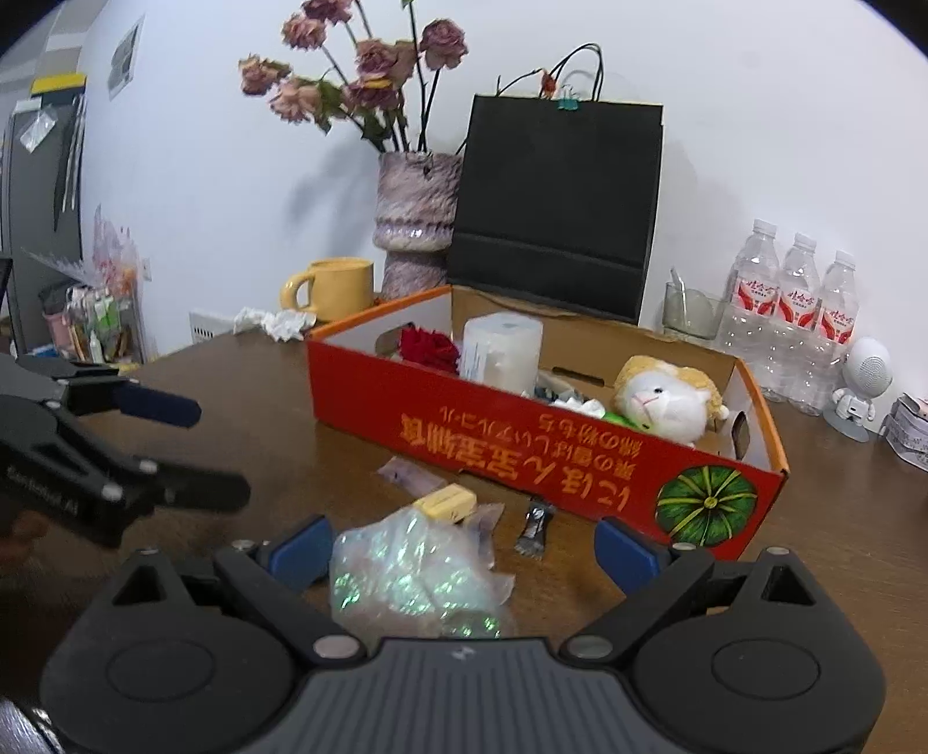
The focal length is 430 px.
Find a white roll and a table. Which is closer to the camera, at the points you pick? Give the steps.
White roll: at (503, 351), depth ≈ 30.5 cm
Table: at (254, 399), depth ≈ 36.4 cm
Comparison: 30.5 < 36.4
Closer: white roll
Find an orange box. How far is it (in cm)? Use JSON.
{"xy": [545, 457], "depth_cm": 25.2}
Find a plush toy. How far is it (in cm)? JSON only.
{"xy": [666, 399], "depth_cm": 29.1}
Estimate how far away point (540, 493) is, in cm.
26.6
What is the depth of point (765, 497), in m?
0.196
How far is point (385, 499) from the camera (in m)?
0.264
